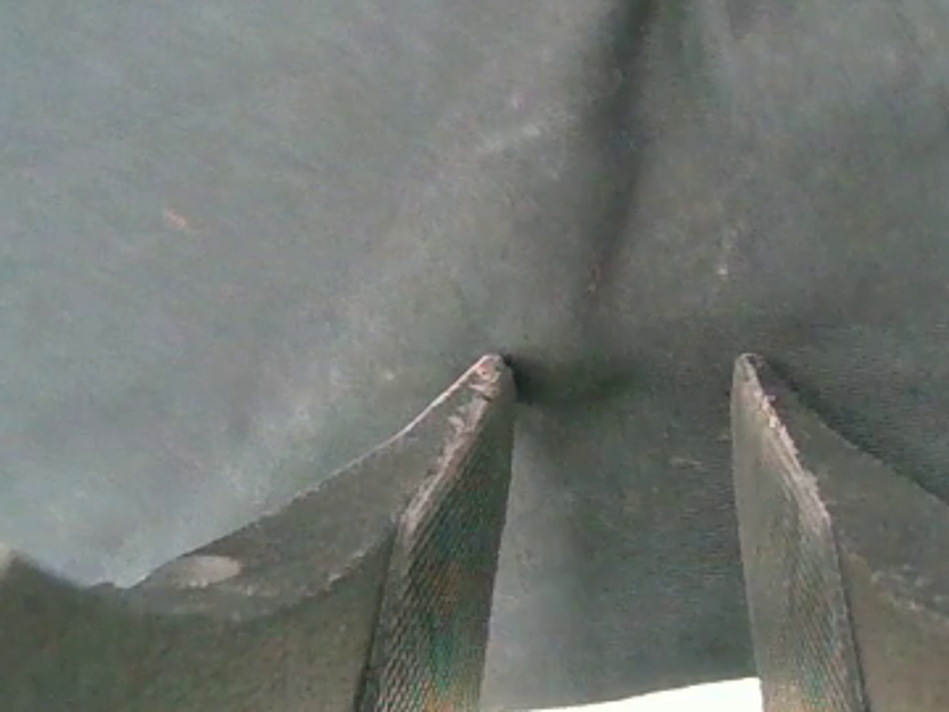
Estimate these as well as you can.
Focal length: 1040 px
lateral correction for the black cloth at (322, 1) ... 5.0 cm to the left.
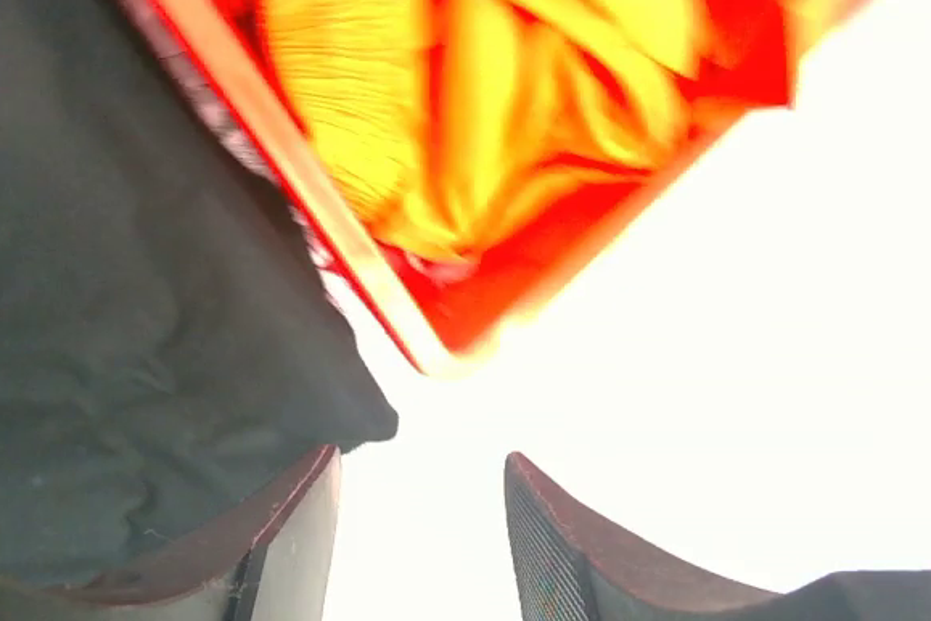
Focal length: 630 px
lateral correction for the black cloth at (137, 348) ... 11.4 cm to the left.
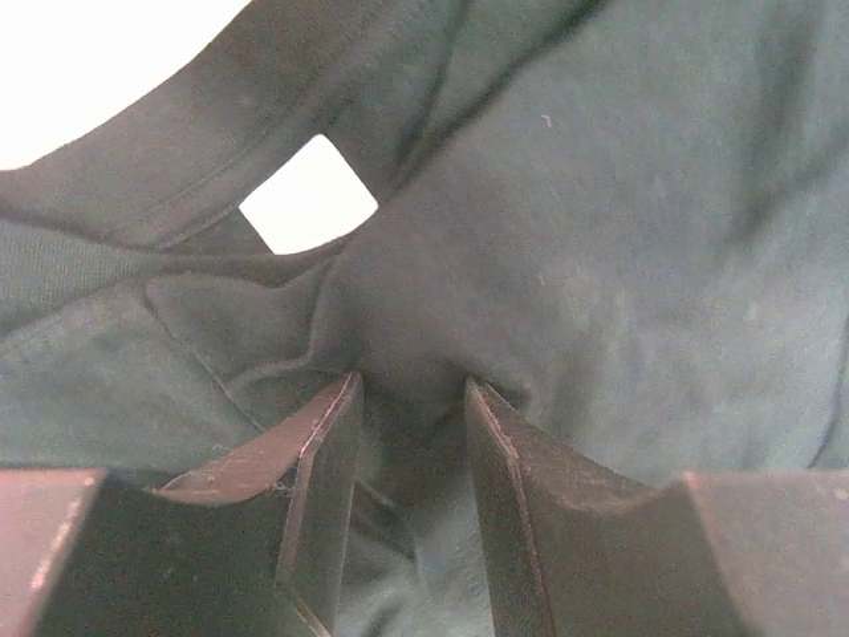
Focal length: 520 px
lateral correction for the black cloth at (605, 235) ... 5.4 cm to the right.
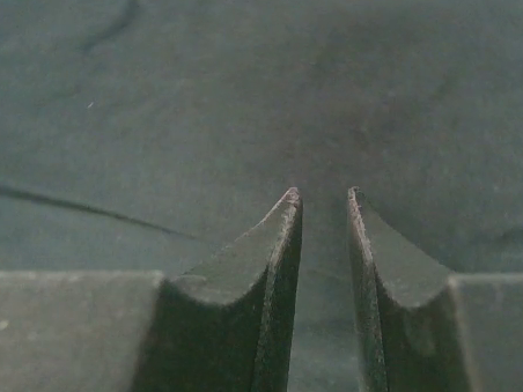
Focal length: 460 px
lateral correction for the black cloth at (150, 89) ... 7.3 cm to the left.
